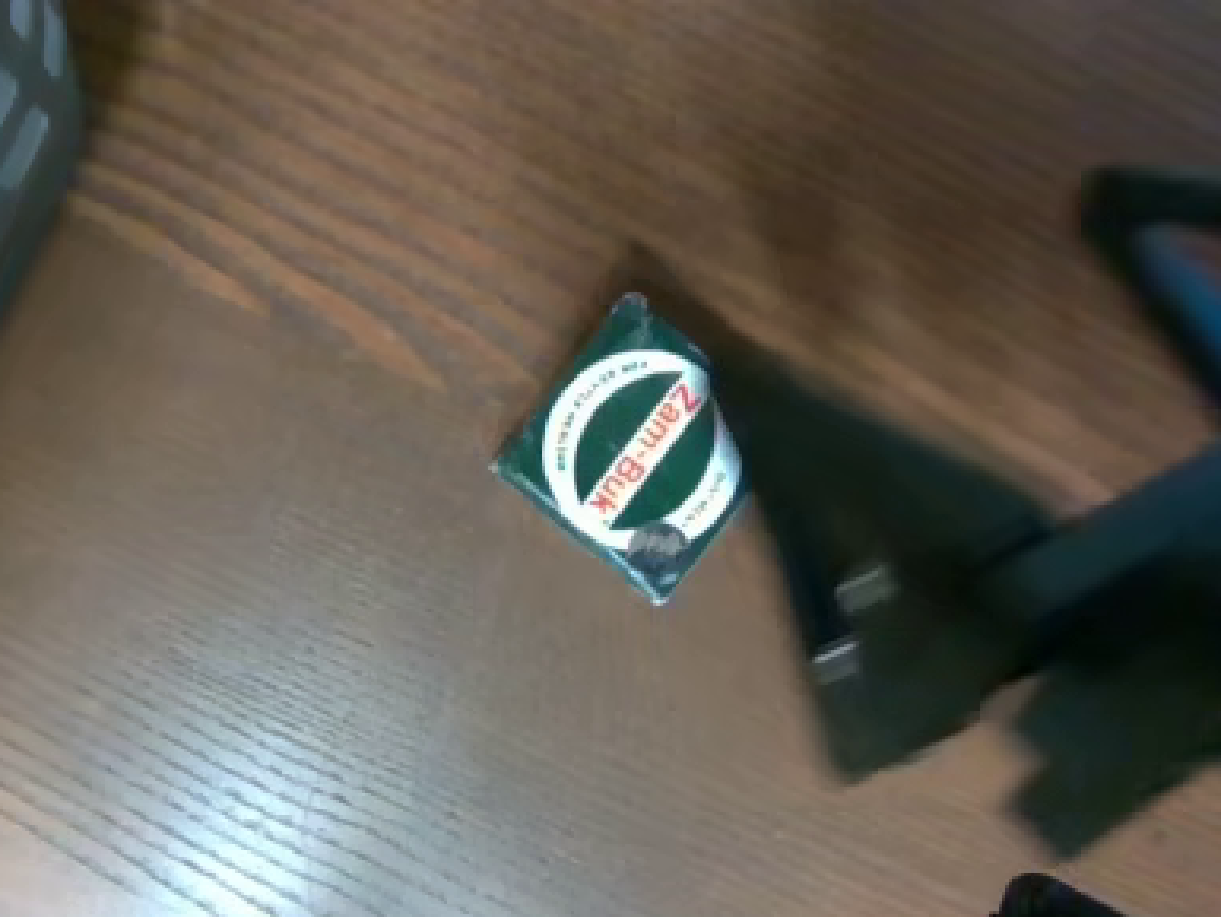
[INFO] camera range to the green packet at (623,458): 289 millimetres.
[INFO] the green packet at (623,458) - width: 60 millimetres.
